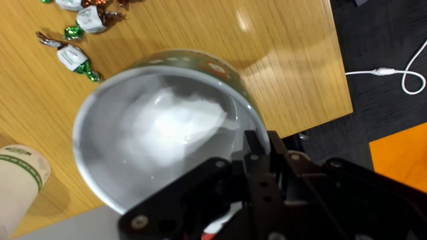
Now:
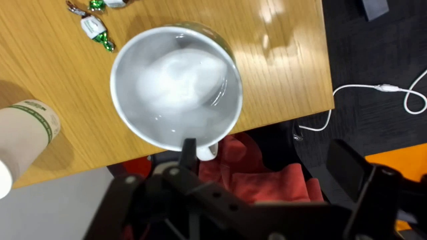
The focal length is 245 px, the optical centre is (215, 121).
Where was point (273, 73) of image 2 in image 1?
[282, 82]
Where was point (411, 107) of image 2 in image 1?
[409, 88]
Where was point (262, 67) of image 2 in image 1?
[269, 78]
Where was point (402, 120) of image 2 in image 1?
[402, 102]
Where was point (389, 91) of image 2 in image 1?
[386, 75]
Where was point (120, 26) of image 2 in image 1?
[104, 53]
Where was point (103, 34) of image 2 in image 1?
[85, 64]
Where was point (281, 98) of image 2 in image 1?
[293, 109]
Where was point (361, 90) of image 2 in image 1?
[358, 77]
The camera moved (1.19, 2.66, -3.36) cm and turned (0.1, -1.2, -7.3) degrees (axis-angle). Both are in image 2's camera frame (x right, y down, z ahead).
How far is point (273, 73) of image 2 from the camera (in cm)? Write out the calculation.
In image 1: (282, 82)
Lens distortion: small
Corrected for the turn = (282, 82) rotated by (-0.1, 1.2, 7.3) degrees = (292, 91)
Parallax in x = 292 - 273 = 19 px
Pixels from centre = 292 - 215 = 77 px
Depth = (focal length * move right - pixels from centre * move ahead) / parallax = (245 * 1.19 - 77 * (-3.36)) / 19 = (291.55 - (-258.72)) / 19 = 550.27 / 19 = 29.0 cm
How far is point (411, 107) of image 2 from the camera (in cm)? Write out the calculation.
In image 1: (409, 88)
Lens distortion: small
Corrected for the turn = (409, 88) rotated by (-0.1, 1.2, 7.3) degrees = (420, 114)
Parallax in x = 420 - 411 = 9 px, too small to triangulate
Depth by eye ≈ 107.9 cm
